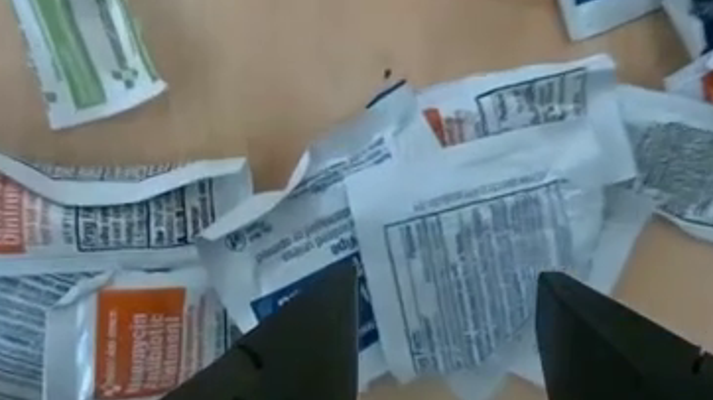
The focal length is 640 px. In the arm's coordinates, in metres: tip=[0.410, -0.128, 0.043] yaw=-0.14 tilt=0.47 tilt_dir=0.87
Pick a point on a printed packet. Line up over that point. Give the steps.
Printed packet: at (475, 251)
Spot straight below the gripper: (432, 288)
Gap right in the image ≈ 0.009 m
Gap up in the image ≈ 0.007 m
Image right, in the arm's axes = (cos(yaw), sin(yaw)) = (cos(-0.14), sin(-0.14)) = (0.990, -0.140)
Image up, in the arm's axes = (-sin(yaw), cos(yaw)) = (0.140, 0.990)
Move = gap right × image right + gap up × image up = 0.009 × (0.990, -0.140) + 0.007 × (0.140, 0.990) = (0.010, 0.006) m
Target = tip + move = (0.410, -0.128) + (0.010, 0.006) = (0.420, -0.122) m
Length of the move = √(0.010² + 0.006²) = 0.012 m
Already lined up (within 0.02 m)? 0.012 < 0.02, so yes
